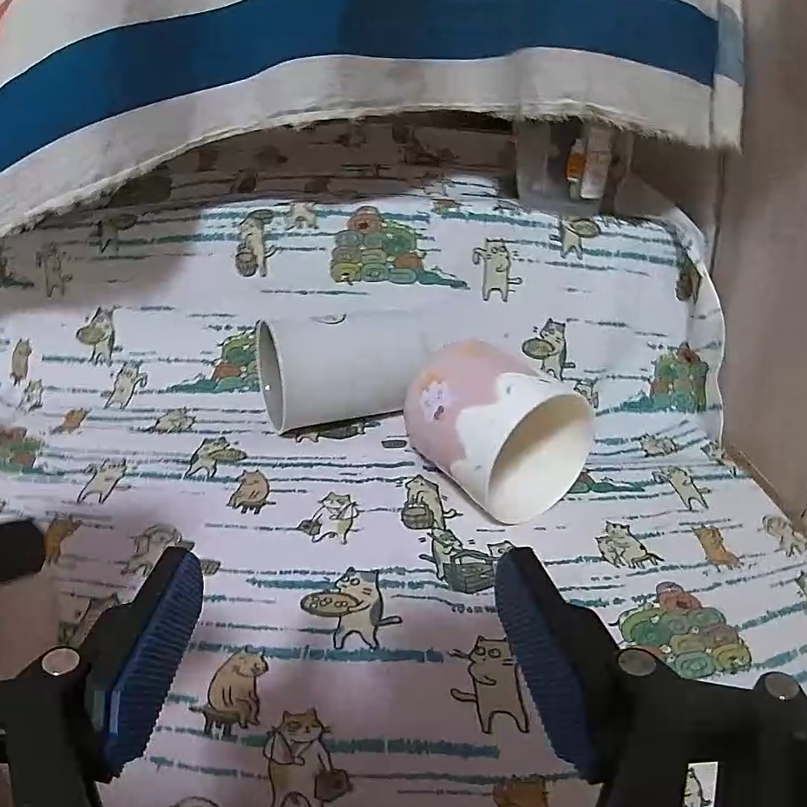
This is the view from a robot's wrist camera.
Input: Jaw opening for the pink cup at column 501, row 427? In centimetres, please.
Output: Roughly 7.3 cm.
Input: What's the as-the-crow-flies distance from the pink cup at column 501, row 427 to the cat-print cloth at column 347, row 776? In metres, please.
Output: Approximately 0.175 m.
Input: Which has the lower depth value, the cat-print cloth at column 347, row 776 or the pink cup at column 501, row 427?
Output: the cat-print cloth
